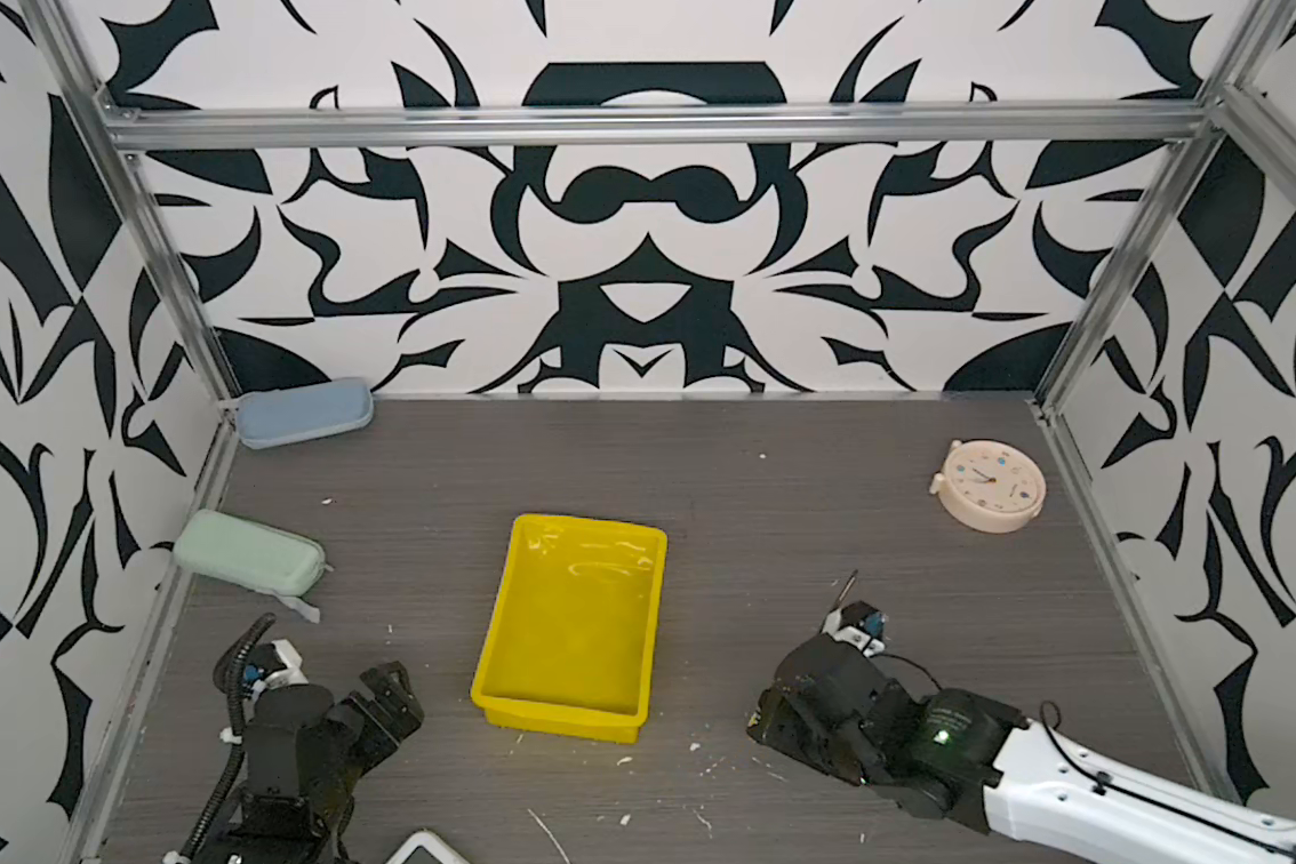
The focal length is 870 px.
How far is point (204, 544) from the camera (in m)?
1.042
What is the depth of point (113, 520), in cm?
100.7
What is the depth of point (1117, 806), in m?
0.501
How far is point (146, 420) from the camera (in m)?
1.077
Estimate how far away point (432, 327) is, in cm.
119.3
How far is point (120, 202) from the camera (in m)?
1.010
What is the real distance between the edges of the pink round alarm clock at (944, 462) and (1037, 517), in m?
0.128
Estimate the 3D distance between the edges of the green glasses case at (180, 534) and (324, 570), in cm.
18.8
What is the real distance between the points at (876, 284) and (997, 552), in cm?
38.0
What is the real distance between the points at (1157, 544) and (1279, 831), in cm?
67.2
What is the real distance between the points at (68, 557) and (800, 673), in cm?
77.7
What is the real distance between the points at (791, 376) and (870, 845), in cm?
66.2
